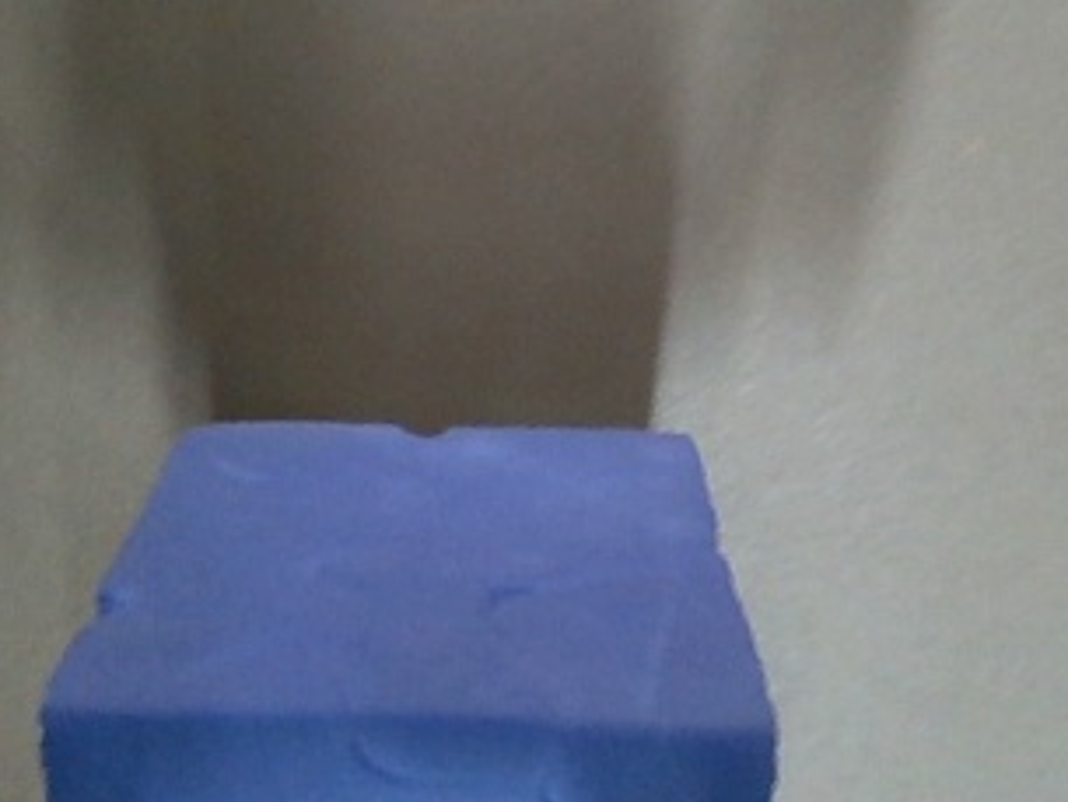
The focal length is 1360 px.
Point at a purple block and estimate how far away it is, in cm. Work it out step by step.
Location: (414, 730)
Opposite edges: (50, 786), (772, 786)
Apparent size = 772 - 50 = 722 px
True size ~ 5.9 cm
Distance from the camera = focal length * true size / apparent size = 1360 * 5.9 / 722 = 11.1 cm
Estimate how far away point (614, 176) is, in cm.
17.8
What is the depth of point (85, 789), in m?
0.109
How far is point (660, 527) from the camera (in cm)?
14.1
